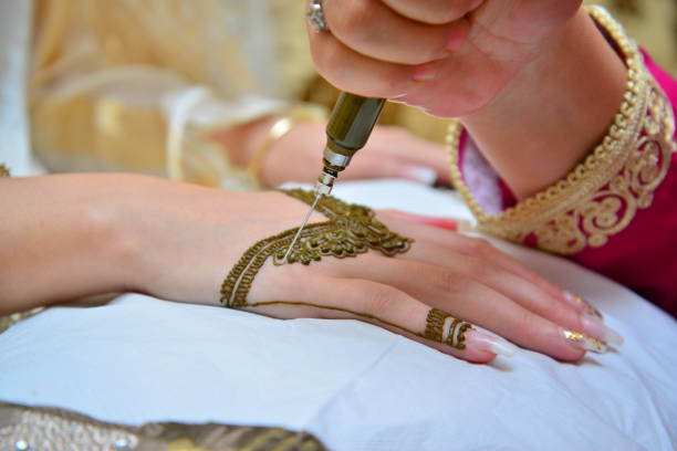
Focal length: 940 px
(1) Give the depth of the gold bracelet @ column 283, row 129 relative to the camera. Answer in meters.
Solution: 0.547m
